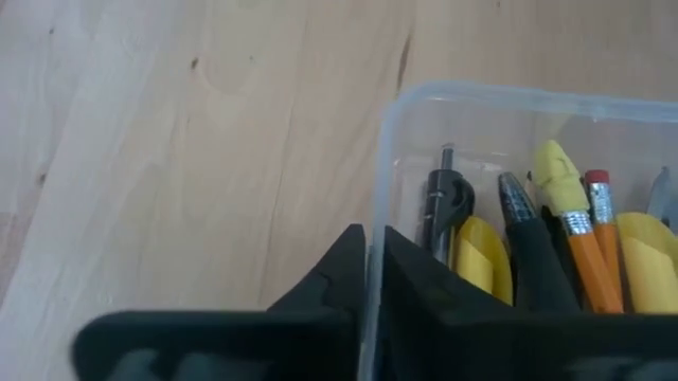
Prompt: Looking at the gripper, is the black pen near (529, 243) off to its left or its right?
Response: right

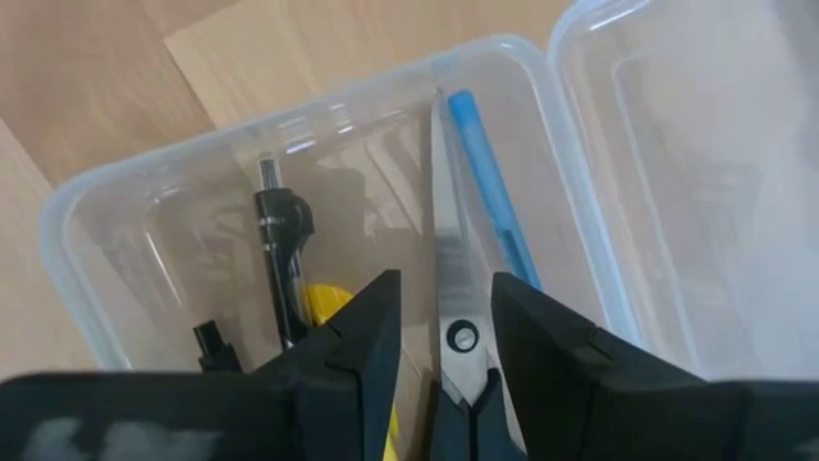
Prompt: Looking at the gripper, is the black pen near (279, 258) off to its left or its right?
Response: left

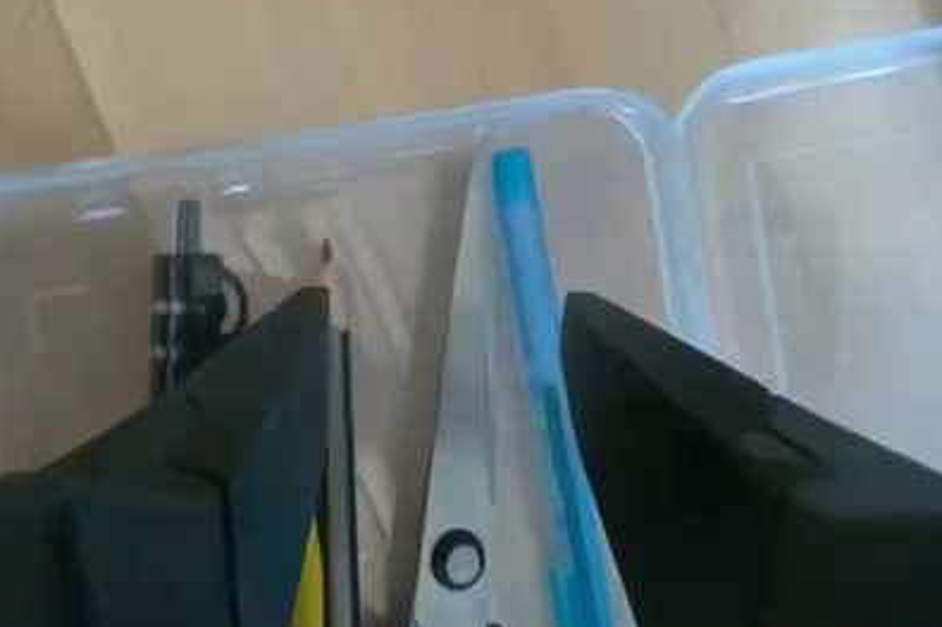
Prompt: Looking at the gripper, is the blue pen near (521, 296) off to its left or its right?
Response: right

